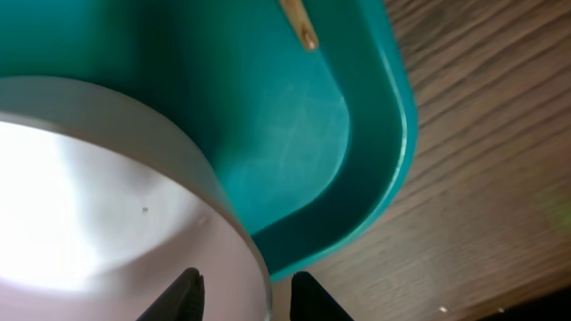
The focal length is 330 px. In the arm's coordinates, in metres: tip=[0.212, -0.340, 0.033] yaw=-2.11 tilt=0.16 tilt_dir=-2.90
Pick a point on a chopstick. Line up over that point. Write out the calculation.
Chopstick: at (301, 17)
Spot straight below the gripper: (235, 205)
Offset right in the image: about 0.019 m
Offset up in the image: about 0.066 m
Image right, in the arm's axes = (cos(yaw), sin(yaw)) = (cos(-2.11), sin(-2.11)) = (-0.513, -0.858)
Image up, in the arm's axes = (-sin(yaw), cos(yaw)) = (0.858, -0.513)
Move = offset right * image right + offset up * image up = 0.019 * (-0.513, -0.858) + 0.066 * (0.858, -0.513) = (0.047, -0.050) m
Target = tip + move = (0.212, -0.340) + (0.047, -0.050) = (0.259, -0.390) m
Distance to move = sqrt(0.047^2 + (-0.050)^2) = 0.069 m
Lined up before the move (within 0.02 m)? 0.069 >= 0.02, so no
